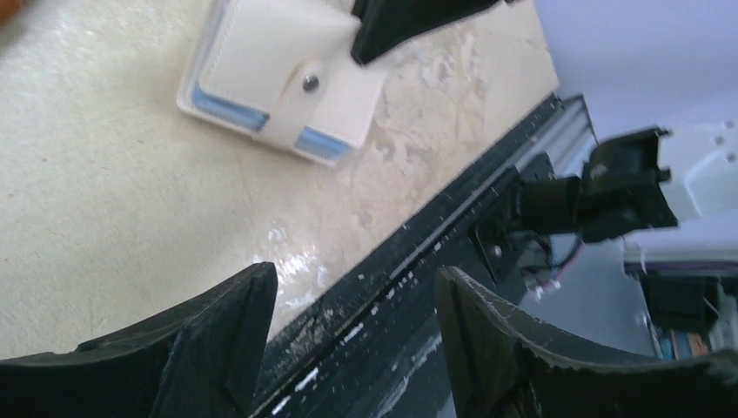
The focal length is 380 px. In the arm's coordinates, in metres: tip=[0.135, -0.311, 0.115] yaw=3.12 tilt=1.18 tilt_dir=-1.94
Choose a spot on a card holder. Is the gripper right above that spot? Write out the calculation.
Card holder: at (275, 83)
Spot straight below the gripper: (251, 278)
Gap right in the picture ≈ -0.020 m (measured in the arm's xy plane; from this camera angle, the point appears right of the landing spot)
Gap up in the picture ≈ 0.094 m
Picture right, in the arm's axes = (cos(yaw), sin(yaw)) = (cos(3.12), sin(3.12)) = (-1.000, 0.022)
Picture up, in the arm's axes = (-sin(yaw), cos(yaw)) = (-0.022, -1.000)
Move = gap right × picture right + gap up × picture up = -0.020 × (-1.000, 0.022) + 0.094 × (-0.022, -1.000) = (0.018, -0.094) m
New position = tip + move = (0.135, -0.311) + (0.018, -0.094) = (0.153, -0.405) m
Distance to move = √(0.018² + (-0.094)²) = 0.096 m
Lined up (within 0.02 m)? 0.096 ≥ 0.02, so no
